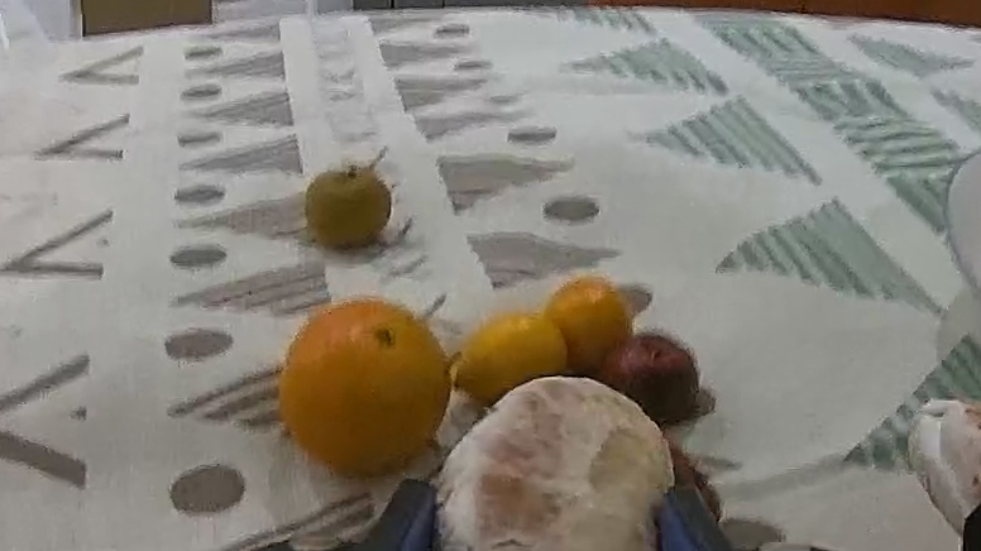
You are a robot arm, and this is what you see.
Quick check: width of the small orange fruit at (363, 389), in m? 0.039
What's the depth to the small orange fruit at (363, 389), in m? 0.206
